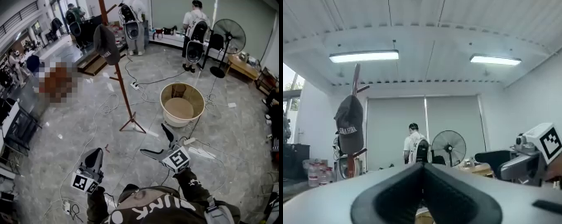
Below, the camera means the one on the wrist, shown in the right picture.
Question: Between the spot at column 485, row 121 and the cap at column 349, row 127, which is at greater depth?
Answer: It would be the spot at column 485, row 121.

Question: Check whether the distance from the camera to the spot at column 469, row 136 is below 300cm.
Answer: no

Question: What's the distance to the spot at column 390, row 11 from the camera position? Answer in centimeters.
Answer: Depth: 139.3cm.

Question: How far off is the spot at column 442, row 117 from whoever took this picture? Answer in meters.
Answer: Close to 3.730m.

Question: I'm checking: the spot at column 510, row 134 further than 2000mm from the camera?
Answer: yes

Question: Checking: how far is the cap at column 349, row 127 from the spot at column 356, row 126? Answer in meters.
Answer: Straight line: 0.034m.

